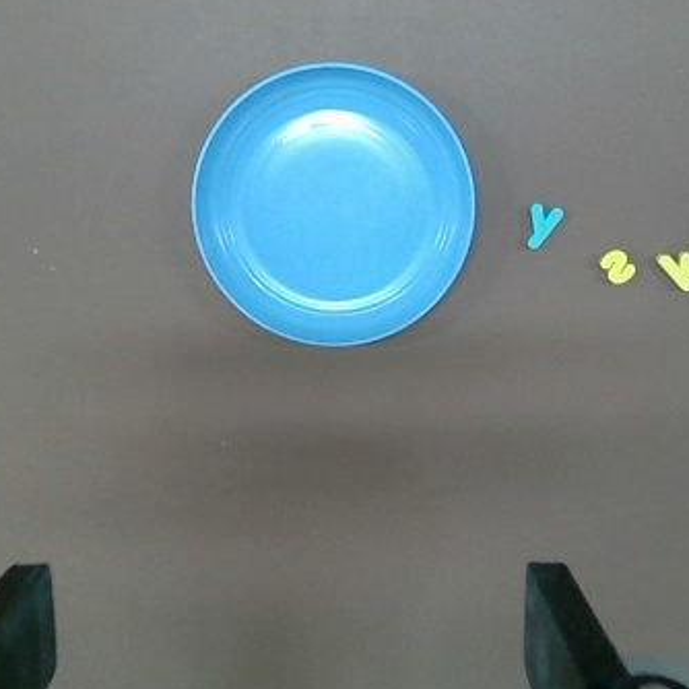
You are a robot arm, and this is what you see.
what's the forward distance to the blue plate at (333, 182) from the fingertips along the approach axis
0.417 m
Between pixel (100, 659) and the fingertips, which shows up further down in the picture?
pixel (100, 659)
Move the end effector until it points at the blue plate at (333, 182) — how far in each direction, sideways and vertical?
right 0.003 m, up 0.095 m
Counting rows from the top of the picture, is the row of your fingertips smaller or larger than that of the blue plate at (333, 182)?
larger
